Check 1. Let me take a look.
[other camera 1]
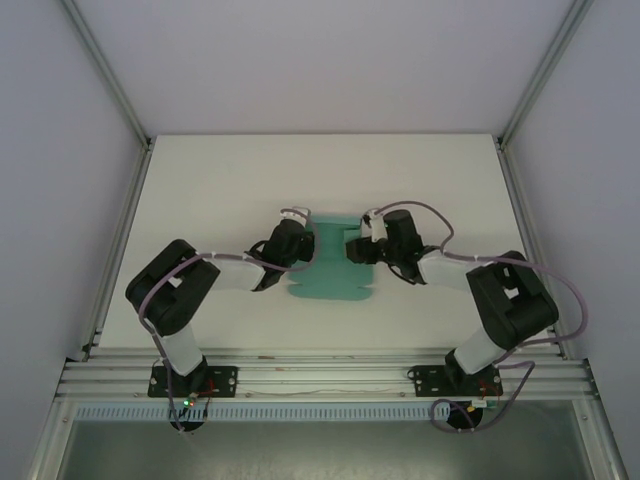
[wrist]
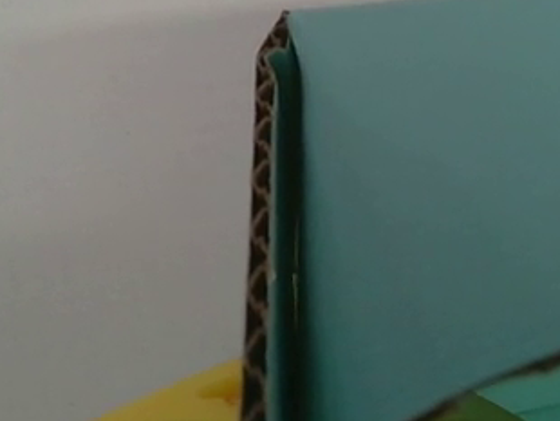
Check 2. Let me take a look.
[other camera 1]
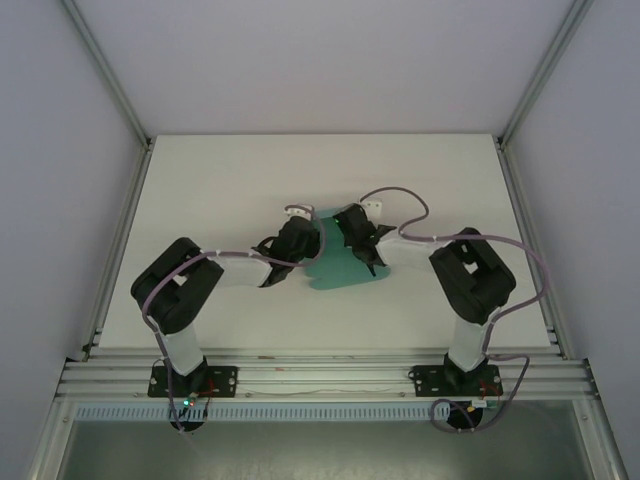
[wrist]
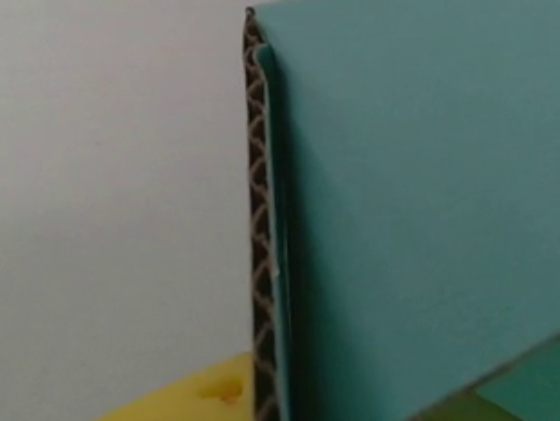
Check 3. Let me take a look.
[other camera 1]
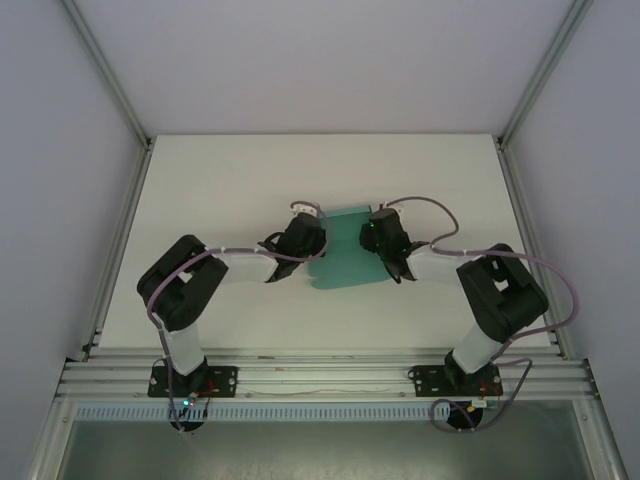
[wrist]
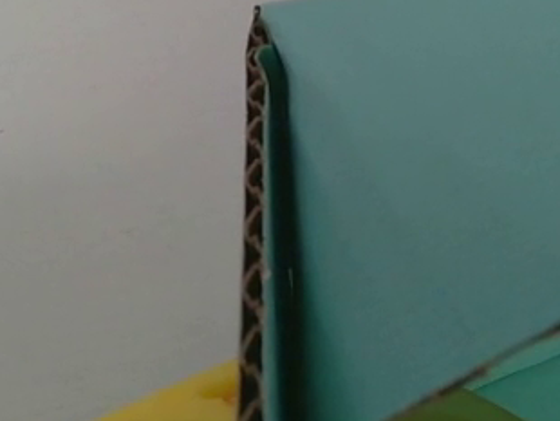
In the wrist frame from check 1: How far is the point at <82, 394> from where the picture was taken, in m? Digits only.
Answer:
0.138
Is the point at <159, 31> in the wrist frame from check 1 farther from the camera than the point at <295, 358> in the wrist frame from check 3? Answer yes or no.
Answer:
Yes
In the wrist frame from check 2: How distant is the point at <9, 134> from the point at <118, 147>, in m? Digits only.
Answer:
0.024
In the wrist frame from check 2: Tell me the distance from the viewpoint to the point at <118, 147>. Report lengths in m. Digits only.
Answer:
0.159
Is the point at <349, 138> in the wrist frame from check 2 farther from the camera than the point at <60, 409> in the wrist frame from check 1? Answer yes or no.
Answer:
No
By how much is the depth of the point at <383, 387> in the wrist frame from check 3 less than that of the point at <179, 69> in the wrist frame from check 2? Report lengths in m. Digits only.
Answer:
0.105
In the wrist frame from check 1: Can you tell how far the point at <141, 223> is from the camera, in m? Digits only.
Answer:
0.151
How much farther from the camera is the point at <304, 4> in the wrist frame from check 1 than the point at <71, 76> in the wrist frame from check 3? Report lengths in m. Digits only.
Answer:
0.025
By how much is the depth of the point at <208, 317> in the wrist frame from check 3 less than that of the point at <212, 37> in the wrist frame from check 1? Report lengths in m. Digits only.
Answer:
0.028
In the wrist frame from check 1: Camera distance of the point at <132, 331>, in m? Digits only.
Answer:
0.143
